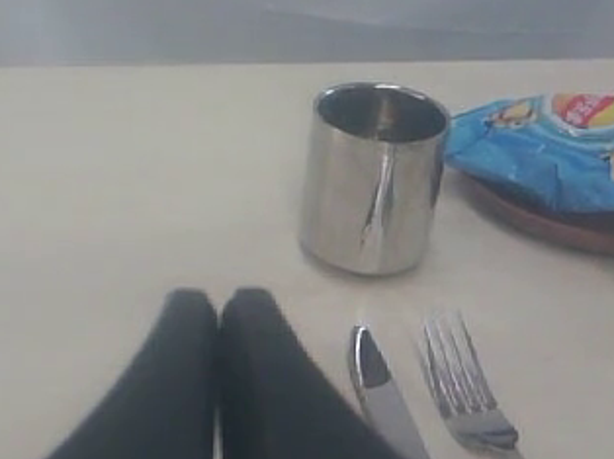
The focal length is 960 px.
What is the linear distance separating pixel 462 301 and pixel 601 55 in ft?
2.024

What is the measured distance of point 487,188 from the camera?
56.3 centimetres

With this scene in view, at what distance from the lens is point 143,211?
1.741 feet

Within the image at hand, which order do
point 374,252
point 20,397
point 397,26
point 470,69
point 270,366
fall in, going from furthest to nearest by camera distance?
1. point 397,26
2. point 470,69
3. point 374,252
4. point 20,397
5. point 270,366

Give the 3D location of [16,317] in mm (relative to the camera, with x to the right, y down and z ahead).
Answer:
(-135, 41, 447)

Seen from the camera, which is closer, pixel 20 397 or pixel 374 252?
pixel 20 397

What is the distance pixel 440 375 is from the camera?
438 mm

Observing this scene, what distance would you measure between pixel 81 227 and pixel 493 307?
216 millimetres

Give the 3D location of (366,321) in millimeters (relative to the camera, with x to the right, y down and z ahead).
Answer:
(28, 43, 468)

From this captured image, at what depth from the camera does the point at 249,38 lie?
0.966 metres

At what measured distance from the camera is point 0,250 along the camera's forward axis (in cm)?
48.9

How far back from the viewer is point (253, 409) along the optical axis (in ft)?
0.286

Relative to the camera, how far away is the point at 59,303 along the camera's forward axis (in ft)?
1.500

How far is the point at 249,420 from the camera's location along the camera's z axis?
8.5 centimetres

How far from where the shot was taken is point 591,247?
528 millimetres

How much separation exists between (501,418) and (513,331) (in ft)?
0.215

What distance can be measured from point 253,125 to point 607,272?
236 mm

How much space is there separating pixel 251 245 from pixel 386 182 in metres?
0.090

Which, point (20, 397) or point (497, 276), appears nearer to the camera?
point (20, 397)

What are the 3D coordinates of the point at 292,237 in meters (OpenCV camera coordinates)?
(-0.008, 0.004, 0.524)

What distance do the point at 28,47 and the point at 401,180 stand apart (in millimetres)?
566

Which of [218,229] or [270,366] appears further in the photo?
[218,229]

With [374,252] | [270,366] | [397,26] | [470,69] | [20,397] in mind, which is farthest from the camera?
[397,26]
